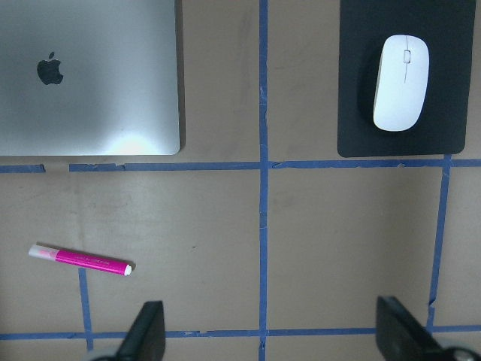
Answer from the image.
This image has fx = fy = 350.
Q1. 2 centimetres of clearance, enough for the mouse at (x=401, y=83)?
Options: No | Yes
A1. No

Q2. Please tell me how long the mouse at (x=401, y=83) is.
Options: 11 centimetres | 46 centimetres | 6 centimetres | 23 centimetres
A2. 11 centimetres

